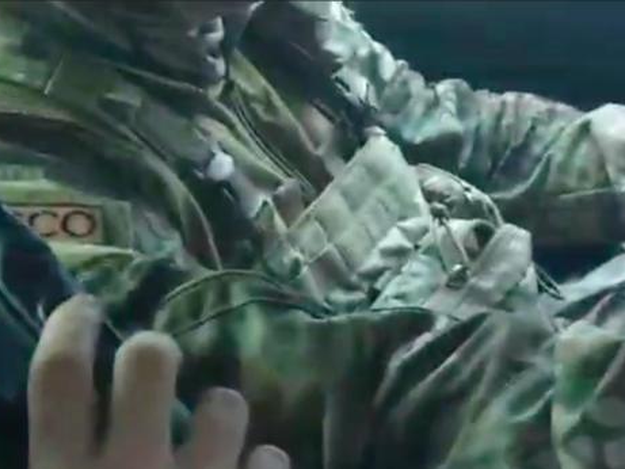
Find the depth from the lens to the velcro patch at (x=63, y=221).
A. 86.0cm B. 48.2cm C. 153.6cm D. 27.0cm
C
